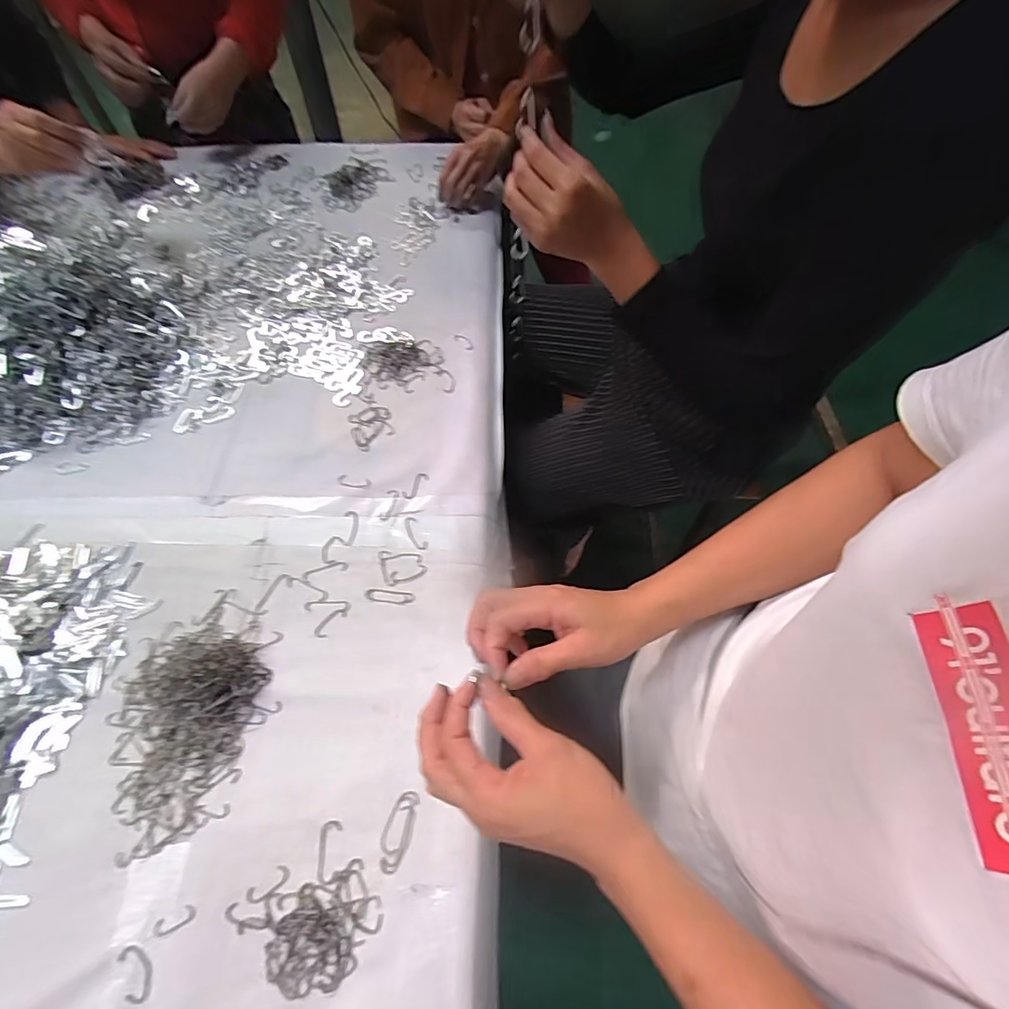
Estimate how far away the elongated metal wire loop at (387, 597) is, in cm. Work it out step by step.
Endpoints: (365, 593), (415, 599)
Actual size ≈ 5.2 cm
Size in pixels = √((415 - 365)² + (599 - 593)²) = 50 px
Focal length ≈ 500 px
Distance from the camera = focal length · actual size / size in pixels = 500 · 5.2 / 50 = 52.0 cm
